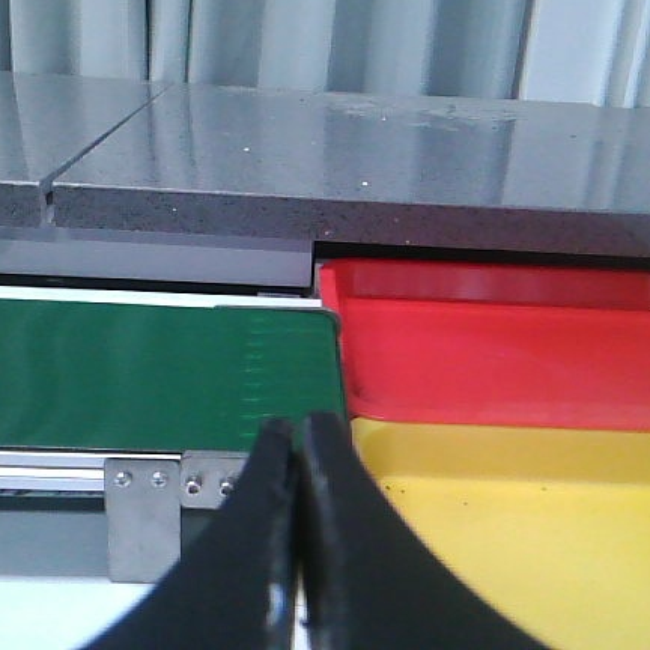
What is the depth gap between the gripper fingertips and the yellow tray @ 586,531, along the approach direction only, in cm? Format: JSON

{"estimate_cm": 21.9}

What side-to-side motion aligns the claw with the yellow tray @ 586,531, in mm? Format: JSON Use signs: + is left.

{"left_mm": -147}

